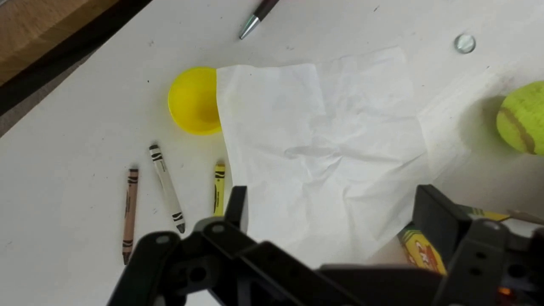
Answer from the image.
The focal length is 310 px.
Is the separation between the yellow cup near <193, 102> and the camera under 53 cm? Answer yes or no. Yes.
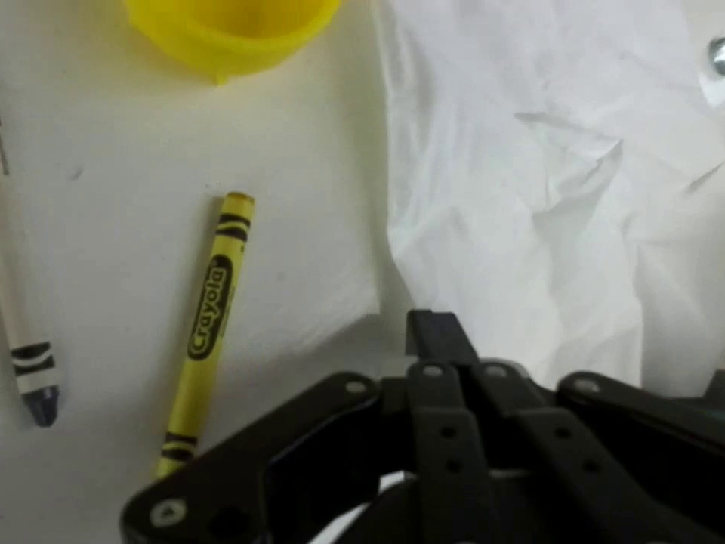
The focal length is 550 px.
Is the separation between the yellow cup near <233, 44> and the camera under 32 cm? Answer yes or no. Yes.
